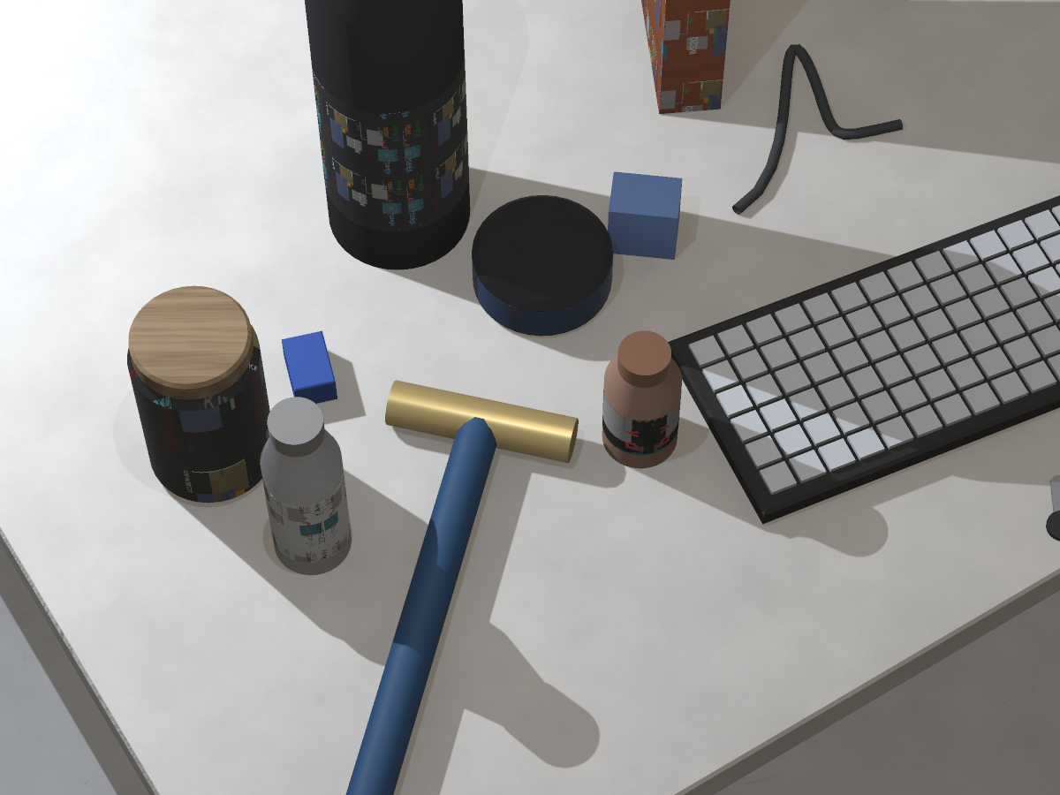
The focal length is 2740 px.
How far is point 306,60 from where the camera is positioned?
69.47 inches

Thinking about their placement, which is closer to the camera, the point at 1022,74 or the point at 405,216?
the point at 405,216

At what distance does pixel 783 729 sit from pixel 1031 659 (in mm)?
1098

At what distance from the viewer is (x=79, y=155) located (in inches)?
67.91

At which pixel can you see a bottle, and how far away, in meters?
(641, 401), 1.546 meters

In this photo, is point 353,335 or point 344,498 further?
point 353,335

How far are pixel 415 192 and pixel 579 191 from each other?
0.450 feet

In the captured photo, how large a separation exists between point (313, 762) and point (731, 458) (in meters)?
0.302

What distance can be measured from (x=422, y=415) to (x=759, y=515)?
0.204 m

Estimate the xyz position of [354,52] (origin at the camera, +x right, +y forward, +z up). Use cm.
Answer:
(-9.6, 150.4, 18.9)

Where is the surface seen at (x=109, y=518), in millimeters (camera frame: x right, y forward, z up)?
(-244, 1586, -70)

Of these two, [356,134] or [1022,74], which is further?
[1022,74]

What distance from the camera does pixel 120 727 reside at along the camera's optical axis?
1516 mm

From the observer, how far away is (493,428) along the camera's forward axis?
1590mm

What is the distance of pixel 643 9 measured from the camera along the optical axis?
5.838 ft

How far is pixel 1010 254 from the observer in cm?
166.5

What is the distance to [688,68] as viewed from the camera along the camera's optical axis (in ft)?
5.588

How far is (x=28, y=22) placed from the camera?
178.2cm
